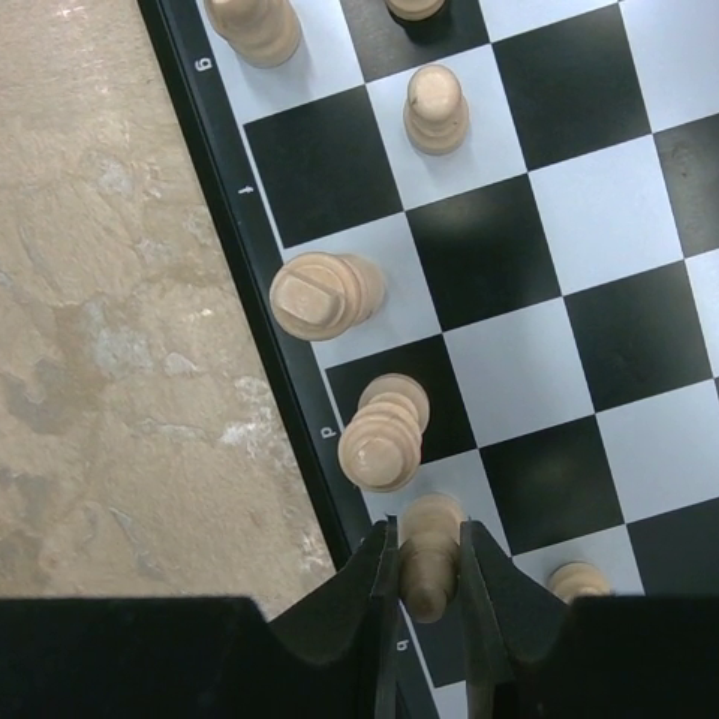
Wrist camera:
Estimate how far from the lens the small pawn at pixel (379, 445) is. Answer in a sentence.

Relative to the camera, the small pawn at pixel (379, 445) sits at a depth of 12.1 cm.

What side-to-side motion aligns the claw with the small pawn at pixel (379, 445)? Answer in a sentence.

The lateral move that lines the hand up with the small pawn at pixel (379, 445) is 0.9 cm left.

